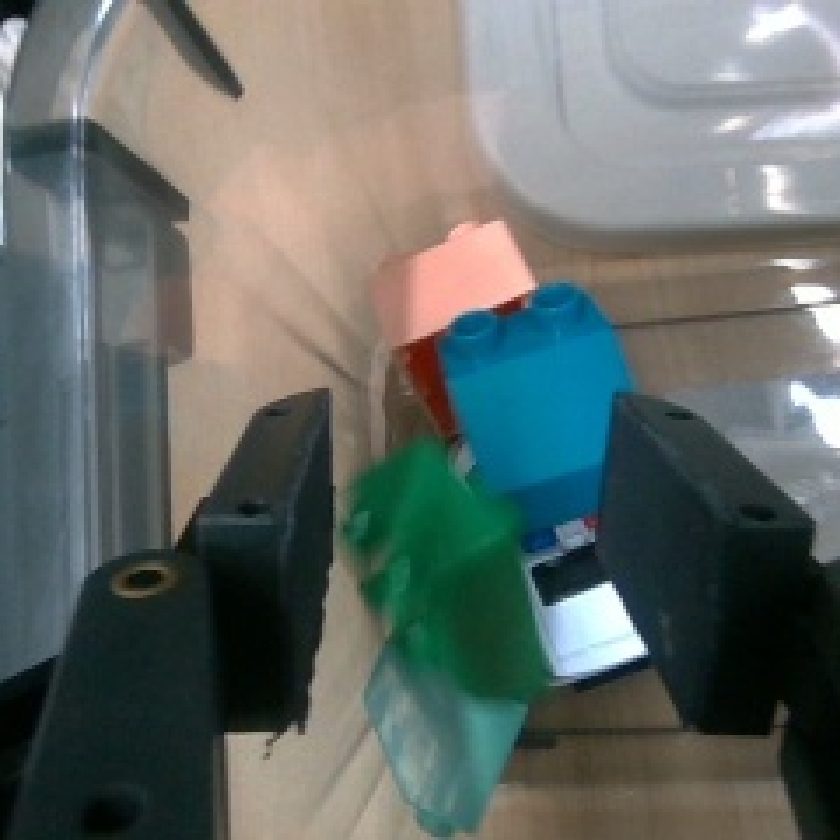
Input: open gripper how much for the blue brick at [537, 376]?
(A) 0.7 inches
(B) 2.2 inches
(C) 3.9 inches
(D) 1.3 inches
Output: (D) 1.3 inches
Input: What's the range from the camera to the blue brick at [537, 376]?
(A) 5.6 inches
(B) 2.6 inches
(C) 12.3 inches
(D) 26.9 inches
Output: (A) 5.6 inches
